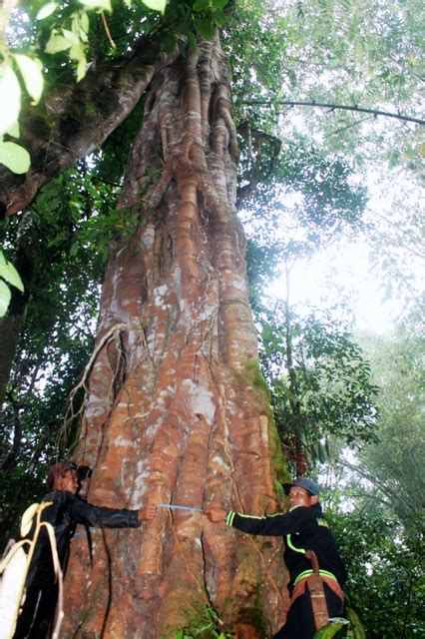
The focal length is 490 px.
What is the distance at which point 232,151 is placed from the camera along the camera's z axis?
5848mm

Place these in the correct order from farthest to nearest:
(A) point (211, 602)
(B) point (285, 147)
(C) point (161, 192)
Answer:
(B) point (285, 147) > (C) point (161, 192) > (A) point (211, 602)

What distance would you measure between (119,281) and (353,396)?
489 cm

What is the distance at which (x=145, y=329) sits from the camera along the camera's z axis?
3.95 meters

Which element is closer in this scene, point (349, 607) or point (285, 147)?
point (349, 607)

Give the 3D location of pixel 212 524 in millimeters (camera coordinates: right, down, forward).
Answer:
(3, 1204, 2873)

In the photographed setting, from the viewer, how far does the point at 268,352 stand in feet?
17.6

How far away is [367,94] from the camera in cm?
1143

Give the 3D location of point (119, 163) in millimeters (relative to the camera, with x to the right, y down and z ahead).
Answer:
(-1532, -2564, 8031)

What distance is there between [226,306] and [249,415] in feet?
3.26

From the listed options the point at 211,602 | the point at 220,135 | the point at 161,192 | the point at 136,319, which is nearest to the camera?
the point at 211,602

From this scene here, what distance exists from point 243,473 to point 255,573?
1.96 feet

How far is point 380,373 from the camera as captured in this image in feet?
62.3

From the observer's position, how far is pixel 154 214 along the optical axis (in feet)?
15.6

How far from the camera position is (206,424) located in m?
3.21

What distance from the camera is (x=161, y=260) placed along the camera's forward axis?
4.45 m

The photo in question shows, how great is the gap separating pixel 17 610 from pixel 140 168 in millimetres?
5082

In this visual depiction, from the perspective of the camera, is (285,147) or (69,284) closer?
(69,284)

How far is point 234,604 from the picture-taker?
2586 millimetres

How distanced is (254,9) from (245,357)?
26.5 feet

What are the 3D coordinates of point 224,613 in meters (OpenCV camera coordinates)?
(0.07, 1.54, 2.56)

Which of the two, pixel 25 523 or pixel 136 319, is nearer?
pixel 25 523

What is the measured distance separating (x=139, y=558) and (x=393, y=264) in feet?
36.4
